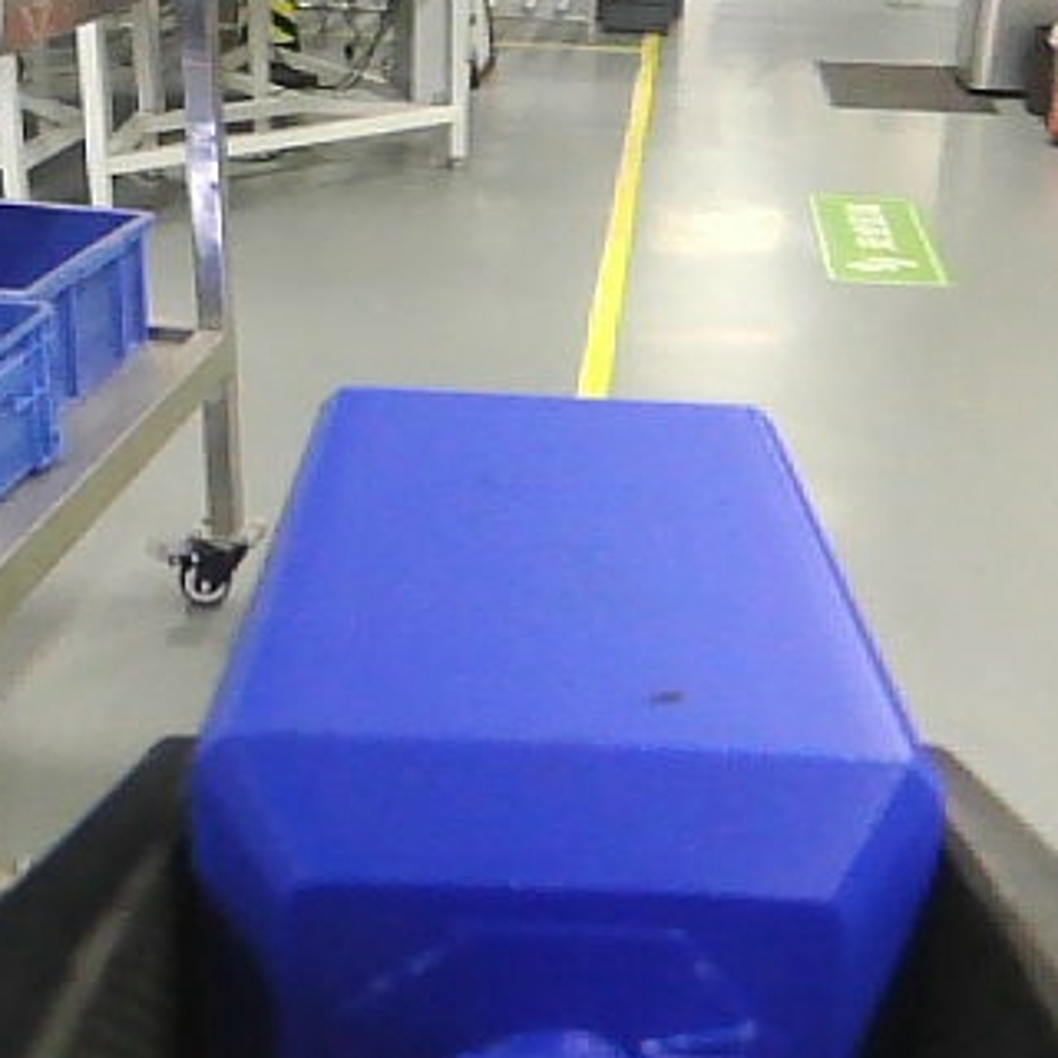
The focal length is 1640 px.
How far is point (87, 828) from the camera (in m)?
0.10
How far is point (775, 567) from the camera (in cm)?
12.1
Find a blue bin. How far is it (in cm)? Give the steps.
Position in the image: (573, 811)
Opposite edges: (196, 844), (937, 844)
Size in the image = 937 − 196 = 741 px
Actual size ≈ 4.4 cm
Depth = focal length × actual size / size in the image = 1640 × 4.4 / 741 = 9.7 cm
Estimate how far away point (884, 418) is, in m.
2.85
